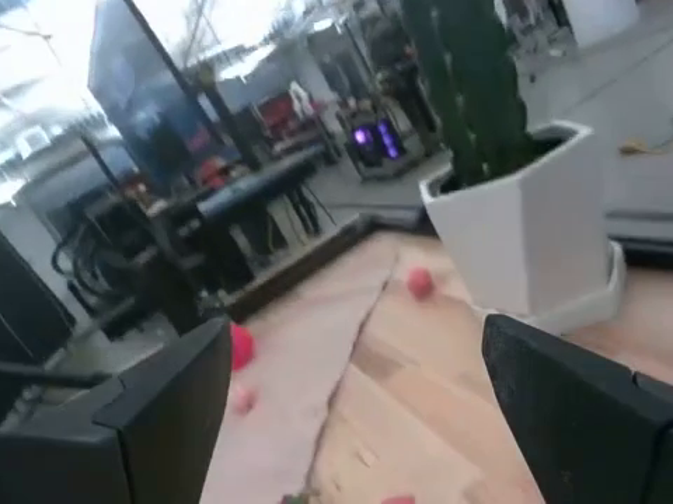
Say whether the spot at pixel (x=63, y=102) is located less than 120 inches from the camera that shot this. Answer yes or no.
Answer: No.
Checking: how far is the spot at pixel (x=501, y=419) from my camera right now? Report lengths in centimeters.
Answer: 32.7 centimeters.
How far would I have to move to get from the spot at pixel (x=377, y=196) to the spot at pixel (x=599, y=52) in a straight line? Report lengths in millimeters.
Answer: 2763 millimeters.
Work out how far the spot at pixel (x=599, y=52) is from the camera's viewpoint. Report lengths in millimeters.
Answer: 4751 millimeters.
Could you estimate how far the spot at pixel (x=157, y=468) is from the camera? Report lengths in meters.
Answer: 0.067 meters.
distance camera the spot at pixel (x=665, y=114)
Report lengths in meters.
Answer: 2.823 meters.
